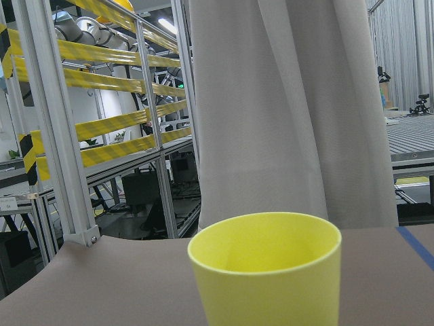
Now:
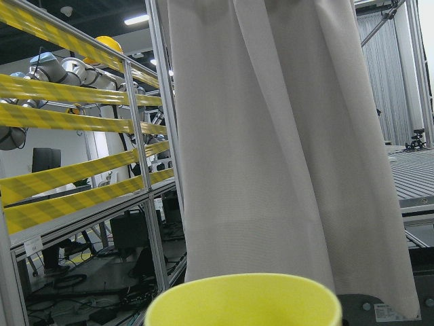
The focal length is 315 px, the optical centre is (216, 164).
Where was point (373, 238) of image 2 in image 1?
[366, 187]
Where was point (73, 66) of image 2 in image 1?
[88, 25]
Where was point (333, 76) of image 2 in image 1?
[340, 39]
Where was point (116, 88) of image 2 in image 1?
[129, 48]
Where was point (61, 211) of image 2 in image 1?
[83, 163]
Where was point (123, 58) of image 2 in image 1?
[135, 18]
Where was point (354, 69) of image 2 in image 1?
[358, 33]
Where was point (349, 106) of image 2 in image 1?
[352, 67]
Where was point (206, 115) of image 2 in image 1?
[221, 74]
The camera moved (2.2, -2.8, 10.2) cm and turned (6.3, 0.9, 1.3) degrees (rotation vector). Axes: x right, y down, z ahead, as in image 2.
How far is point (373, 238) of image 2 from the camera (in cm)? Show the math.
In image 1: (366, 187)
Lens distortion: small
Without the rotation = (366, 187) rotated by (-6.3, -0.9, -1.3) degrees = (363, 219)
Shift in y = 219 − 238 = -19 px
Pixels from centre = 219 − 164 = 55 px
Depth = (focal length × move down − pixels from centre × move ahead) ÷ shift = (315 × (-2.8) − 55 × 10.2) ÷ (-19) = (-882 − 561) ÷ (-19) = -1443 ÷ (-19) = 75.9 cm
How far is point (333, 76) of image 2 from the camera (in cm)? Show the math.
In image 1: (340, 39)
Lens distortion: small
Without the rotation = (340, 39) rotated by (-6.3, -0.9, -1.3) degrees = (328, 76)
Shift in x = 328 − 333 = -5 px, too small to triangulate
Depth ≈ 74.1 cm
